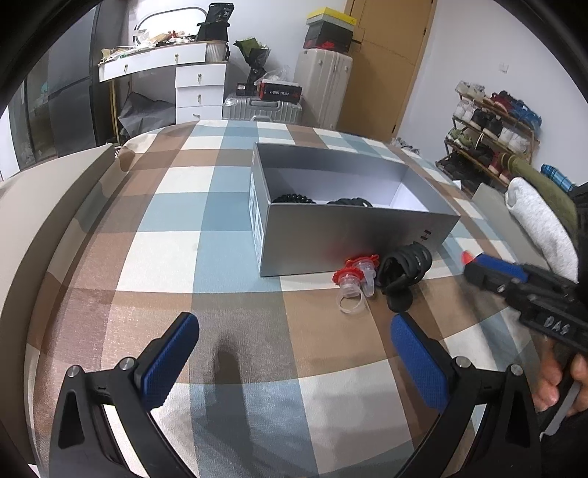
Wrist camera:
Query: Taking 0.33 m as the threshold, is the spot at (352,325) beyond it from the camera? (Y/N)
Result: N
